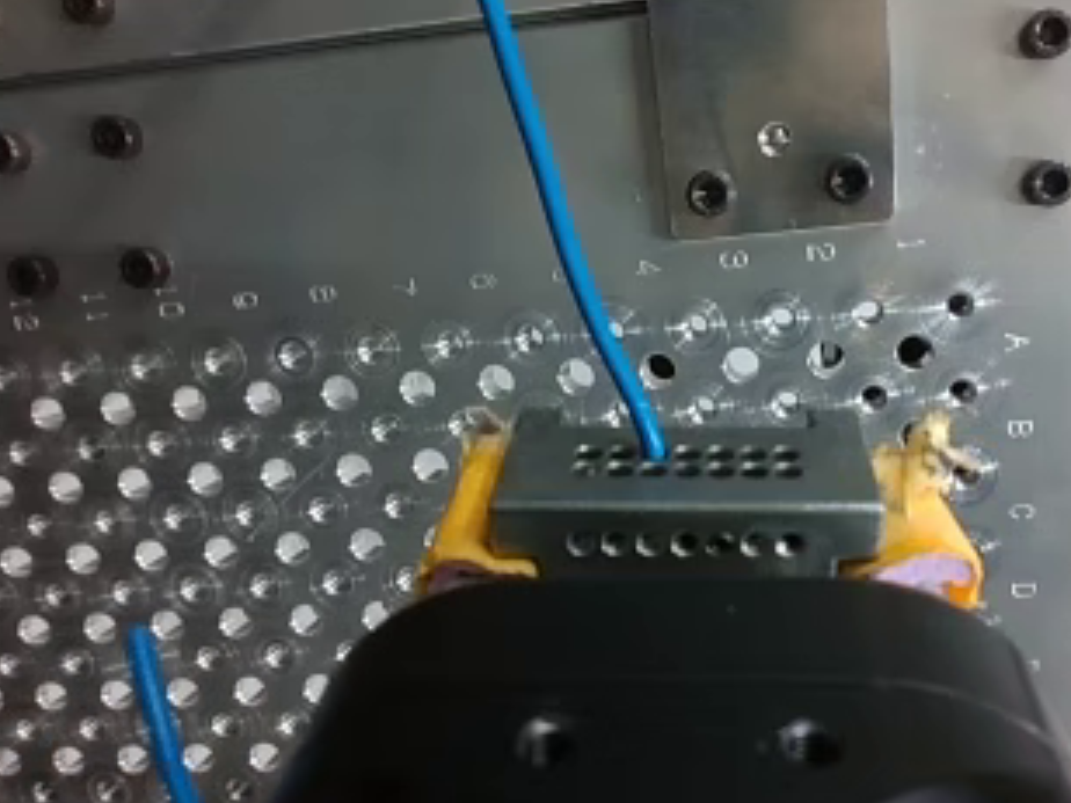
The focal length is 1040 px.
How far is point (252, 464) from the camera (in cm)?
26.9
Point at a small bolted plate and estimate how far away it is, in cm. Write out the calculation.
Position in the image: (770, 46)
Edge pixels: (661, 112), (887, 100)
Size in pixels = √((887 − 661)² + (112 − 100)²) = 226 px
Actual size ≈ 4.9 cm
Distance from the camera = focal length × actual size / size in pixels = 1040 × 4.9 / 226 = 22.5 cm
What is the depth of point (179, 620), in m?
0.286
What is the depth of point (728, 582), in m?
0.090
